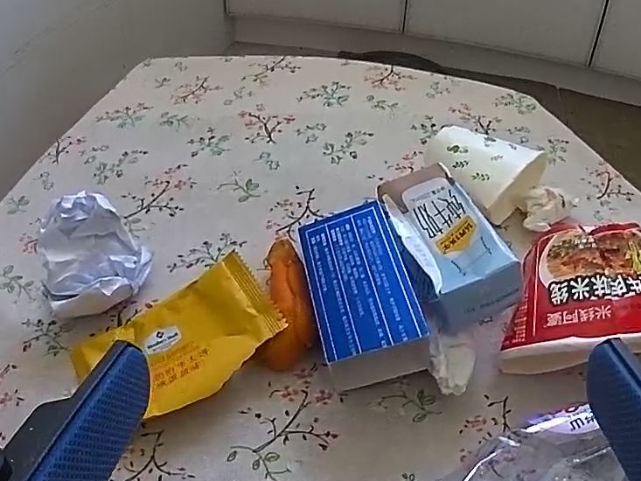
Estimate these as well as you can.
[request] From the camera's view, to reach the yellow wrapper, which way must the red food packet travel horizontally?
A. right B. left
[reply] B.
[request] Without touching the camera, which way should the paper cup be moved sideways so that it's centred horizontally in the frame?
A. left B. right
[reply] A.
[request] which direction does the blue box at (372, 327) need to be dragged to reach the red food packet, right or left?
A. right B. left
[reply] A.
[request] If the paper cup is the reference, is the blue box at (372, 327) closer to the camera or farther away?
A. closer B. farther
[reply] A.
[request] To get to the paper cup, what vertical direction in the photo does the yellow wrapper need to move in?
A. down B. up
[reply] B.
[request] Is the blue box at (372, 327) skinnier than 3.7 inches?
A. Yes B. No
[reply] A.
